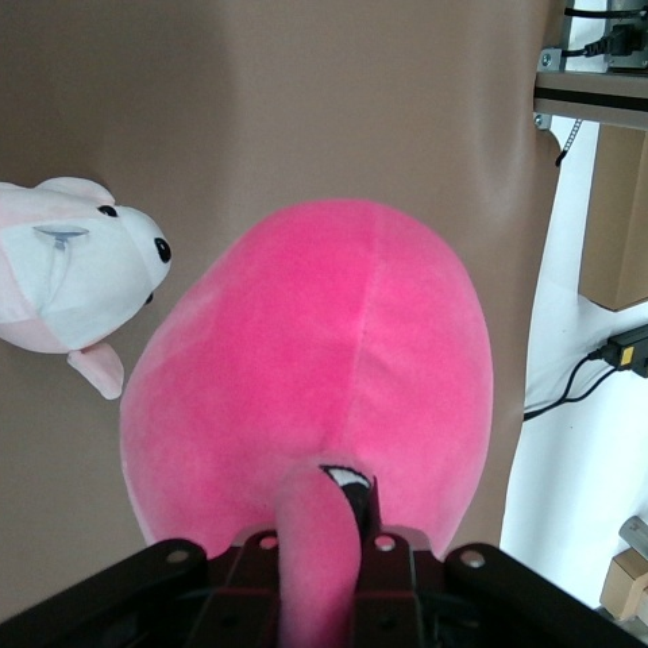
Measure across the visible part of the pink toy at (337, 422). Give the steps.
True size ≈ 12.2 cm
Edge pixels: (181, 300), (460, 519)
Apparent size = √((460 − 181)² + (519 − 300)²) = 355 px
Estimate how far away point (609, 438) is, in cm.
98.4
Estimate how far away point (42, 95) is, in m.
0.373
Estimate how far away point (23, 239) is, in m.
0.274
